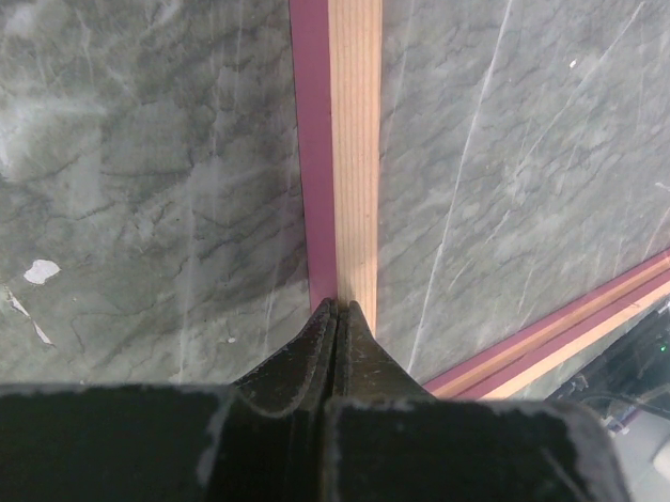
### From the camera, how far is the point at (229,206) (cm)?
Roughly 13.5 cm.

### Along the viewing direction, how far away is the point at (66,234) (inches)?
Roughly 4.6 in.

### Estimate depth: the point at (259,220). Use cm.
Roughly 14.2 cm.

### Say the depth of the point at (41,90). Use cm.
Roughly 10.1 cm.

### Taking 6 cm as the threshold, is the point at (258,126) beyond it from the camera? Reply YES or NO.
YES.

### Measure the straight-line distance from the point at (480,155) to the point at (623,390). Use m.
Roughly 0.340 m.

